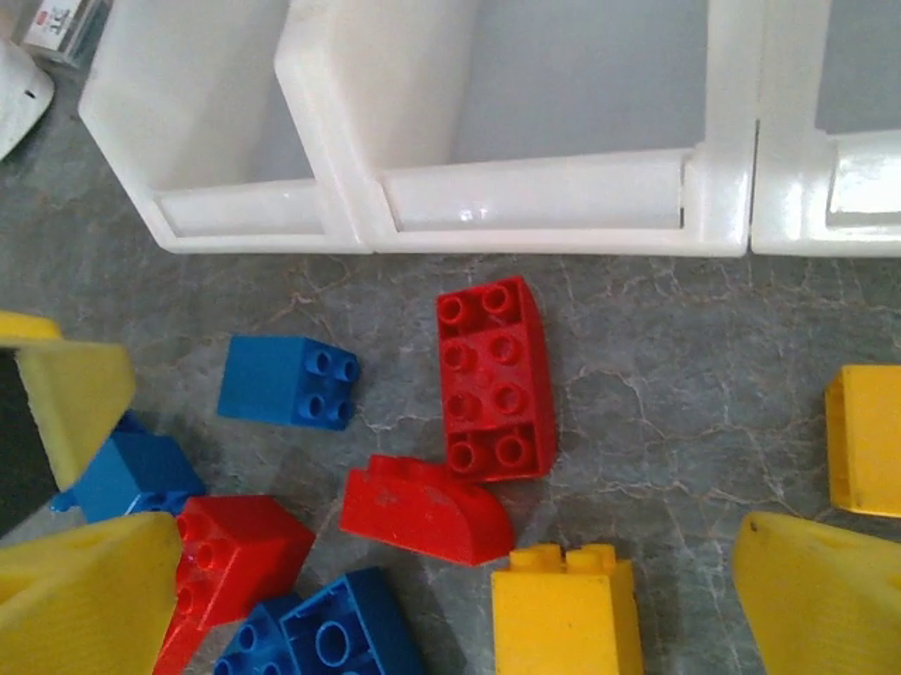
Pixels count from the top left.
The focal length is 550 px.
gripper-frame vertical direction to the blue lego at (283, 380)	Down
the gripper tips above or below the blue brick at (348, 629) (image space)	Above
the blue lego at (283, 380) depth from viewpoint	20 cm
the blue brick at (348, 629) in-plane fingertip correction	3 cm left, 9 cm down
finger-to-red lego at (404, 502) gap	7 cm
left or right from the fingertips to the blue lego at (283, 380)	Left
